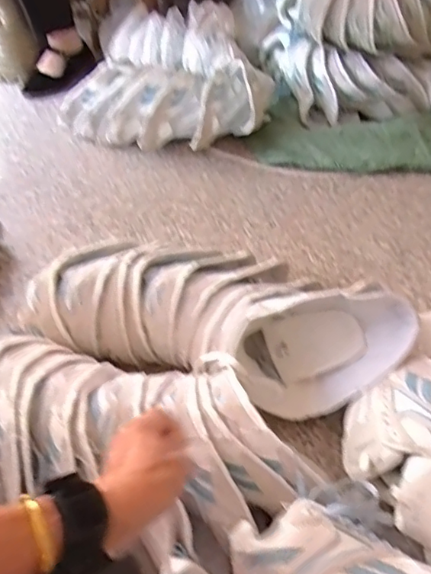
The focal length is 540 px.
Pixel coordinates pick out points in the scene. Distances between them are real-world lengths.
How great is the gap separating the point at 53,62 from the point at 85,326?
93.5 cm

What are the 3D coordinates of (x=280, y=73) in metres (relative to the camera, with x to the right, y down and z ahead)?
(0.151, -0.498, 1.245)

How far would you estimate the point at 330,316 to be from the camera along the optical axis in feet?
2.223

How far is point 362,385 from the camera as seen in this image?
0.663 m

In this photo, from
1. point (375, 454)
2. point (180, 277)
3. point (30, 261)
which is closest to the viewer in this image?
point (375, 454)

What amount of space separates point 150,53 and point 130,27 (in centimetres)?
9.0

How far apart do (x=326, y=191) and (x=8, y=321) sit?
0.627 metres

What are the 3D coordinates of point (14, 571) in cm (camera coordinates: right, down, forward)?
(-11.6, 16.5, 32.1)

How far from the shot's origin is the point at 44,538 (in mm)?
336

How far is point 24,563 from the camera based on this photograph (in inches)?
12.77

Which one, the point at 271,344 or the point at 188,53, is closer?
the point at 271,344

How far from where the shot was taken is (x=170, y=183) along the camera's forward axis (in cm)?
107.4

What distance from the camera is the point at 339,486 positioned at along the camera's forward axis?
1.792ft

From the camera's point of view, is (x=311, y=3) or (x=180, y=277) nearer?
(x=180, y=277)

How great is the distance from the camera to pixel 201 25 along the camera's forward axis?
123.2 centimetres

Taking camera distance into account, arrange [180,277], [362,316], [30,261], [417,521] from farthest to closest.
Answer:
[30,261], [180,277], [362,316], [417,521]

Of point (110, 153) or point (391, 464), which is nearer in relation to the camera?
point (391, 464)

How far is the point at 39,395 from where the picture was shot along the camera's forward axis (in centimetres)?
61.0

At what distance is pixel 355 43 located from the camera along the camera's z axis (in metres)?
1.071

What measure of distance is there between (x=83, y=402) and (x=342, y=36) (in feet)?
2.896

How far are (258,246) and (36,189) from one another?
0.469m

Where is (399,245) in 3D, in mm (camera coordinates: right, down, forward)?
(320, -73, 941)

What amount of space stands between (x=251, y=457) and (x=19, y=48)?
1.230 metres
